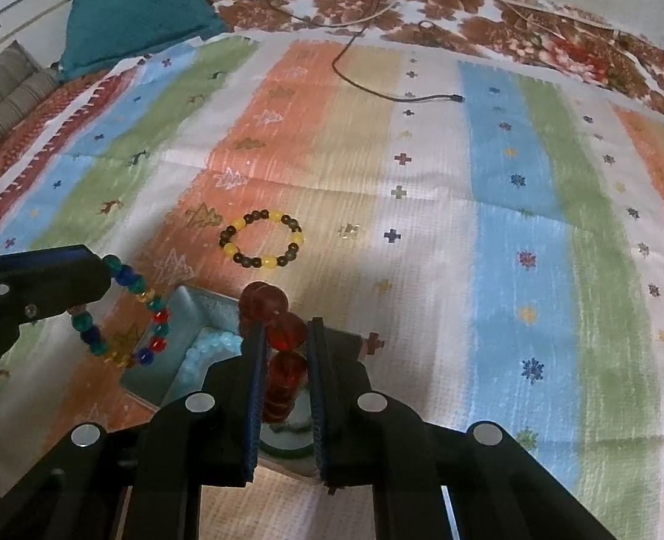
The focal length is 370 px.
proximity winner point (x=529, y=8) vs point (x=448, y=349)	point (x=448, y=349)
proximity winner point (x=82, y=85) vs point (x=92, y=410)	point (x=92, y=410)
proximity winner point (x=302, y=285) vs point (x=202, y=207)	point (x=302, y=285)
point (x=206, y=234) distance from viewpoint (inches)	14
